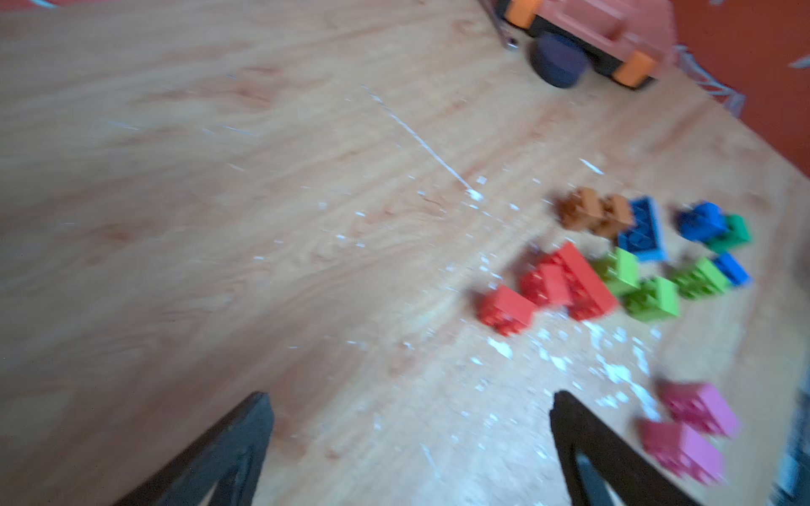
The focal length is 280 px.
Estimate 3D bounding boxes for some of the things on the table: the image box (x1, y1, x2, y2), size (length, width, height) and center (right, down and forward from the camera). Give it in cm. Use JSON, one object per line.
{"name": "red toy brick", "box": [478, 285, 536, 336], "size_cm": [3.3, 2.3, 3.0], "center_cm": [7.8, 4.5, 22.9]}
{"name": "red toy brick", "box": [540, 242, 618, 321], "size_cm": [6.0, 2.7, 3.1], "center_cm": [14.9, 2.6, 25.3]}

